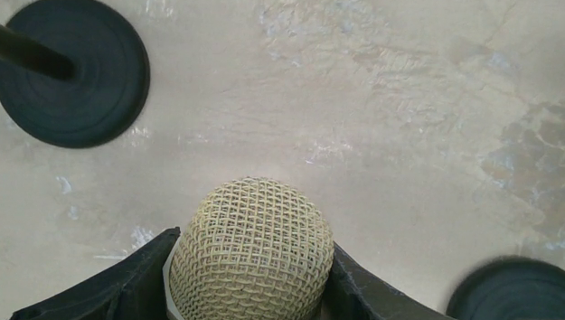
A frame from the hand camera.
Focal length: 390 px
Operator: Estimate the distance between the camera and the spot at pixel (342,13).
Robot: Roughly 297 millimeters
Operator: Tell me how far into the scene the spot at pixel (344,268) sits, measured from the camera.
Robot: Roughly 105 millimeters
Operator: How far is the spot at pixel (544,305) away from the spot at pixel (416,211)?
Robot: Roughly 124 millimeters
